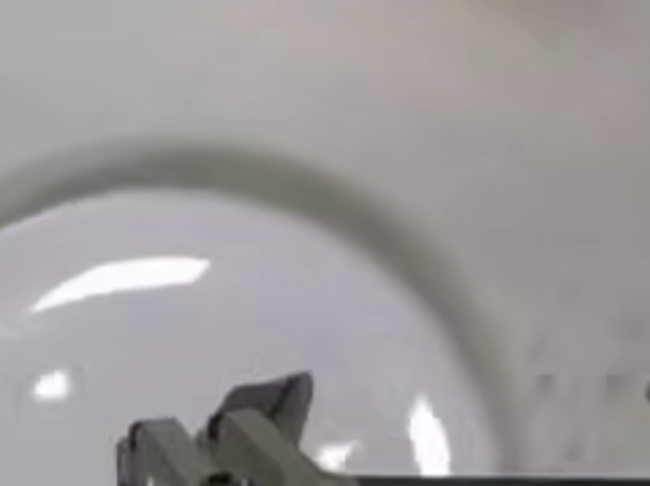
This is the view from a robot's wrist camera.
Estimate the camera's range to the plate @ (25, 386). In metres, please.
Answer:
about 0.430 metres
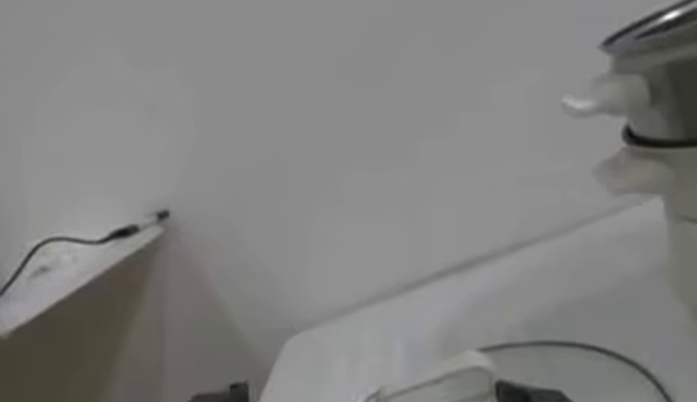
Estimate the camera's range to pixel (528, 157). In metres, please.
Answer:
about 0.778 metres
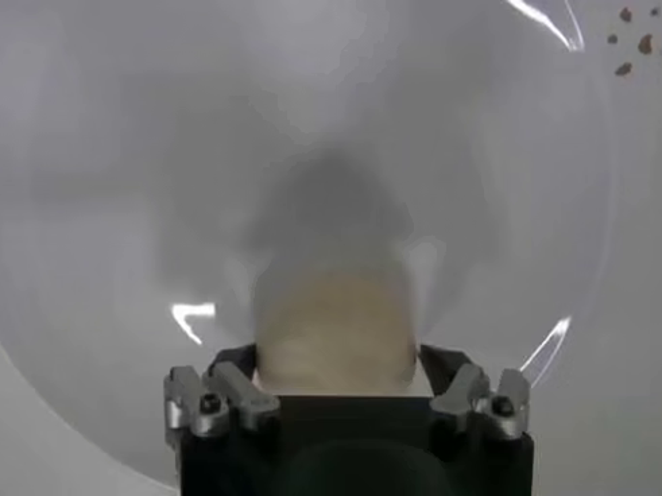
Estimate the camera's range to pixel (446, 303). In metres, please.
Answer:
about 0.248 metres
